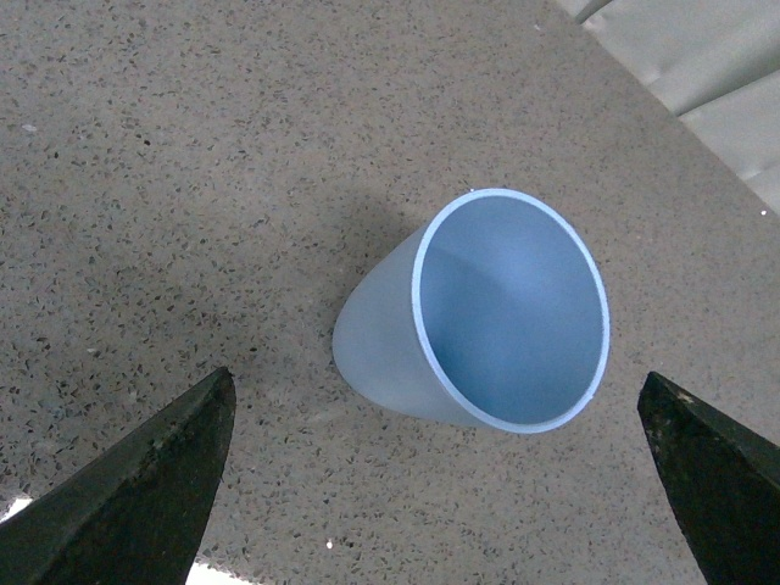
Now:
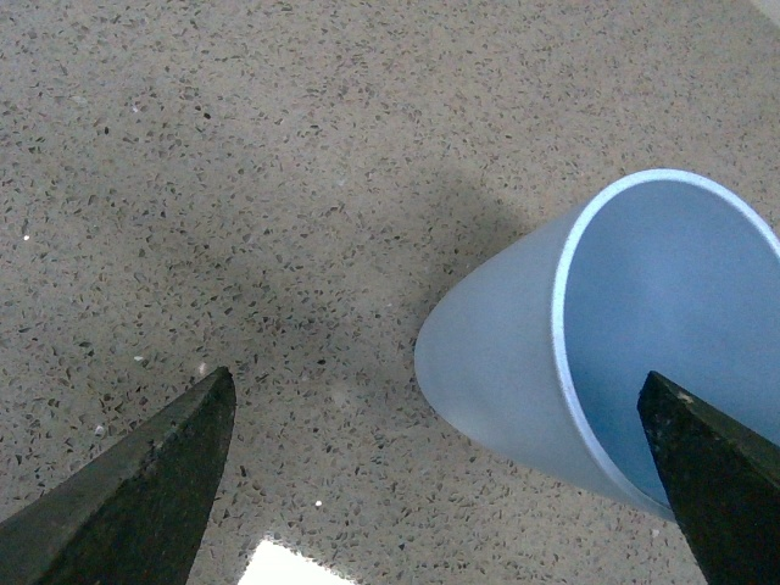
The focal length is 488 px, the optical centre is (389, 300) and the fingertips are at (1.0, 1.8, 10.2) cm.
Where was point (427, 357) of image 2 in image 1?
[342, 343]
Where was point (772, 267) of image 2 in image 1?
[582, 259]
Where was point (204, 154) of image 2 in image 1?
[145, 175]
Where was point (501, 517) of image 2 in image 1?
[410, 474]
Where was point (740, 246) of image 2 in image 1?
[559, 244]
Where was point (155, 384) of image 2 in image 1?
[107, 372]
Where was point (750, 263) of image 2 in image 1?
[568, 257]
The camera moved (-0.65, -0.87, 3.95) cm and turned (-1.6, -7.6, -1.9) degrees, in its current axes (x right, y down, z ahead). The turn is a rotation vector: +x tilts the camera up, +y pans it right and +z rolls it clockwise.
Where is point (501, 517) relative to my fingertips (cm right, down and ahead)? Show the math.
Same point in image 1: (410, 474)
Lens distortion: small
Corrected for the turn = (410, 474) rotated by (1.6, 7.6, 1.9) degrees = (469, 463)
Shift in y = 463 - 517 = -54 px
Pixels from centre = 463 - 300 = 163 px
Depth = (focal length · move down - pixels from centre · move ahead) / shift = (488 · (-0.87) - 163 · 3.95) / (-54) = (-424.56 - 643.85) / (-54) = -1068.41 / (-54) = 19.8 cm
Right of the camera = (x - centre x) · depth / focal length = (501 - 389) · 19.8 / 488 = 4.5 cm
Down from the camera = (y - centre y) · depth / focal length = (517 - 300) · 19.8 / 488 = 8.8 cm
Offset = (right, down, depth) - fingertips = (4.5, 8.8, 19.8) - (1.0, 1.8, 10.2) = (3.5, 7.0, 9.6) cm
Between the fingers? no
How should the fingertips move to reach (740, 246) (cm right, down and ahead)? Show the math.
Same point in image 1: (559, 244)
Lens distortion: small
Corrected for the turn = (559, 244) rotated by (1.6, 7.6, 1.9) degrees = (639, 234)
Shift in x = 639 - 740 = -101 px
Pixels from centre = 639 - 389 = 250 px
Depth = (focal length · move right - pixels from centre · move ahead) / shift = (488 · (-0.65) - 250 · 3.95) / (-101) = (-317.2 - 987.5) / (-101) = -1304.7 / (-101) = 12.9 cm
Right of the camera = (x - centre x) · depth / focal length = (740 - 389) · 12.9 / 488 = 9.3 cm
Down from the camera = (y - centre y) · depth / focal length = (246 - 300) · 12.9 / 488 = -1.4 cm
Offset = (right, down, depth) - fingertips = (9.3, -1.4, 12.9) - (1.0, 1.8, 10.2) = (8.3, -3.2, 2.7) cm
Between the fingers? no
